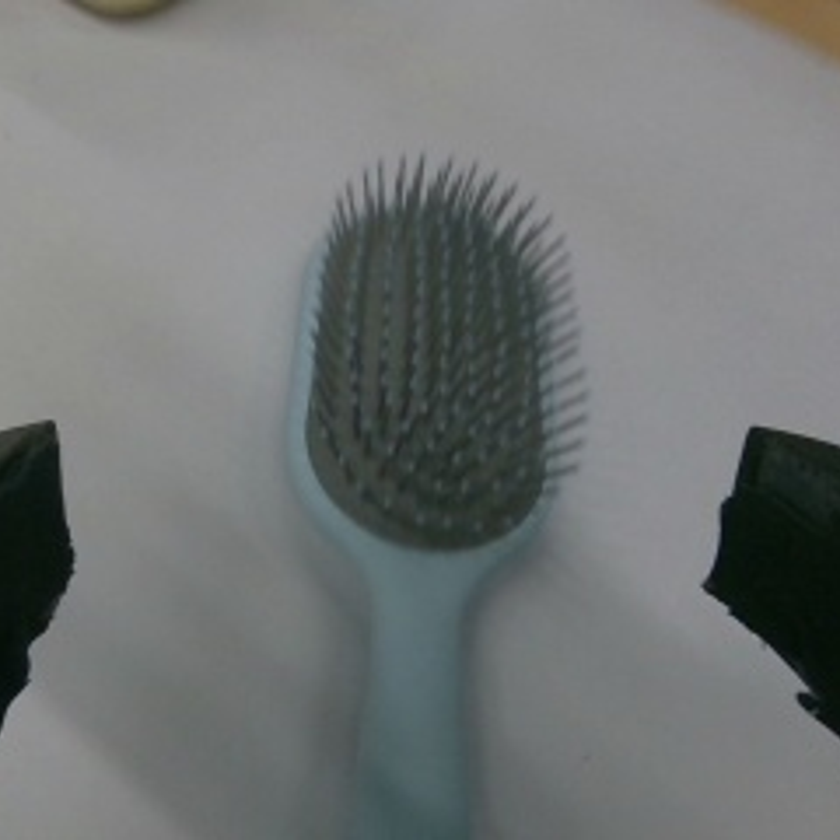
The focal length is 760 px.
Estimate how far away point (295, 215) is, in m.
0.248
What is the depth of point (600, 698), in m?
0.185
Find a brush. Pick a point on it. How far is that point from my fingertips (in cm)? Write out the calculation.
Where the fingertips would meet: pixel (374, 463), depth ≈ 11.2 cm
Brush: pixel (435, 407), depth ≈ 18.8 cm
Forward = object depth − fingertip depth = 18.8 − 11.2 = 7.6 cm
Right of the fingertips ≈ 2.1 cm
Down from the fingertips ≈ -0.9 cm
Distance = √(forward² + right² + down²) = √(7.6² + 2.1² + (-0.9)²) = 7.9 cm
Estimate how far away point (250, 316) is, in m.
0.227
